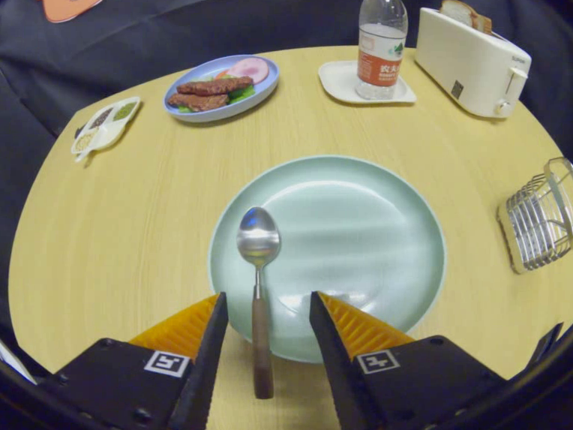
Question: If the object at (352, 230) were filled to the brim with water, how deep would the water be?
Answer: 0.9 inches

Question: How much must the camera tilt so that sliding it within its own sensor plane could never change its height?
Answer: 25°

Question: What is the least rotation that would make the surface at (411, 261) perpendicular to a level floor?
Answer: 79°

